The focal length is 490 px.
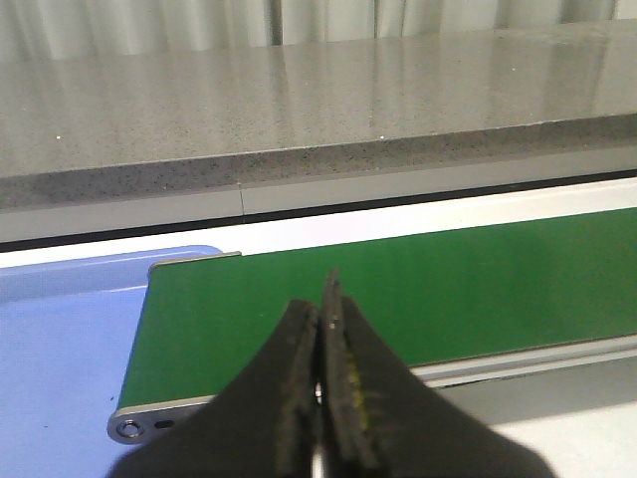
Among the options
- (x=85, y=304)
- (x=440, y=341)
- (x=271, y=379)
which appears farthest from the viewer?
(x=85, y=304)

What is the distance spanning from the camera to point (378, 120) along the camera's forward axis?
0.634 metres

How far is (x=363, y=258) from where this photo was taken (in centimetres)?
41.7

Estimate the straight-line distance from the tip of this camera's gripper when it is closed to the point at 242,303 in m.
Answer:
0.264

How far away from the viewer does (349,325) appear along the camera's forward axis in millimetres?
96

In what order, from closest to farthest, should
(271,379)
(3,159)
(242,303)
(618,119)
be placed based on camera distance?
(271,379) < (242,303) < (3,159) < (618,119)

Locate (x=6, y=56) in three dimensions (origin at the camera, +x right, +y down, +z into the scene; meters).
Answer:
(-0.635, -0.331, 1.006)

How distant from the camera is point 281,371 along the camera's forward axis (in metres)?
0.079

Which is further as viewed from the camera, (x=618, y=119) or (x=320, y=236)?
(x=618, y=119)

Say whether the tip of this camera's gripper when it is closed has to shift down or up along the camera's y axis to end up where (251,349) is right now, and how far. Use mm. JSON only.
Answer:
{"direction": "down", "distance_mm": 54}

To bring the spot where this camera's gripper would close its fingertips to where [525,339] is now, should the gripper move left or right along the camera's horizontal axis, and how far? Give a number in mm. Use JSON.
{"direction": "right", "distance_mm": 137}

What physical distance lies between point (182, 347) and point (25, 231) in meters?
0.333

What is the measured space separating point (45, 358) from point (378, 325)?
28.3 centimetres

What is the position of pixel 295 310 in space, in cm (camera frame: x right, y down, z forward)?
(-0.5, 1.9, 10.5)

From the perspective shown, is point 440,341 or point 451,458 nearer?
point 451,458

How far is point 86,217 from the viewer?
562 millimetres

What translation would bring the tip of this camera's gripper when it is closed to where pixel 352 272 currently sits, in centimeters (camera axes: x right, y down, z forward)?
(2.8, 1.0, 28.3)

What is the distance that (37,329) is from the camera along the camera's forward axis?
44.6 cm

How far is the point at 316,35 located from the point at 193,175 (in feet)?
2.062

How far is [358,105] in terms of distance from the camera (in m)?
0.694

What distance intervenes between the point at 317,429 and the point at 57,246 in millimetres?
547

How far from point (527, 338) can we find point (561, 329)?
1.06 inches

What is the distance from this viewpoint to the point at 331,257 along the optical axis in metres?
0.419

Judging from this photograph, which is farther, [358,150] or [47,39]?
[47,39]

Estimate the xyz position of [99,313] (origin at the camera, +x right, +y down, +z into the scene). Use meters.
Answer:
(-0.205, 0.088, 0.461)

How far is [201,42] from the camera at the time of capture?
3.435 ft

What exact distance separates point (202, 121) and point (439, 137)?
0.305m
